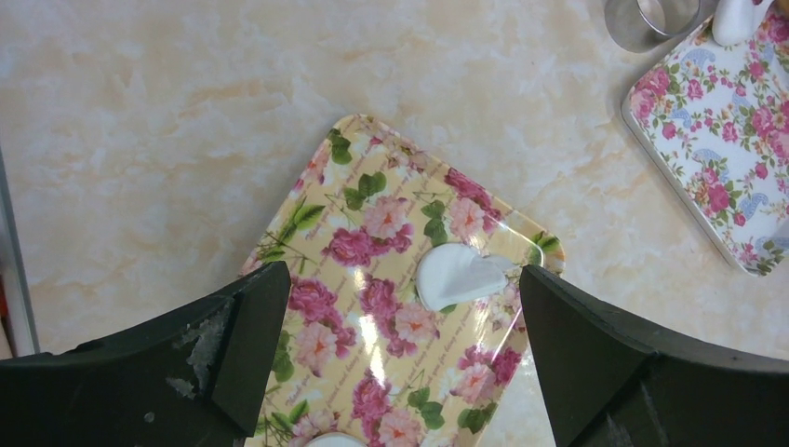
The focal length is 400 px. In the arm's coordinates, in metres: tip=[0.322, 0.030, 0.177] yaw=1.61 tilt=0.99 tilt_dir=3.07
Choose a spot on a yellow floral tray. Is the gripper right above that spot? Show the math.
Yellow floral tray: pixel (393, 372)
Going straight down, the gripper lands at: (366, 272)
Gap right in the picture ≈ 0.022 m
Gap up in the picture ≈ -0.075 m
Picture right, in the arm's axes = (cos(yaw), sin(yaw)) = (cos(1.61), sin(1.61)) = (-0.039, 0.999)
Picture up, in the arm's axes = (-sin(yaw), cos(yaw)) = (-0.999, -0.039)
Move = gap right * picture right + gap up * picture up = 0.022 * (-0.039, 0.999) + (-0.075) * (-0.999, -0.039) = (0.074, 0.025) m
New position = tip + move = (0.322, 0.030) + (0.074, 0.025) = (0.396, 0.055) m
Distance to move = sqrt(0.074^2 + 0.025^2) = 0.078 m
Lined up (within 0.02 m)? 0.078 >= 0.02, so no
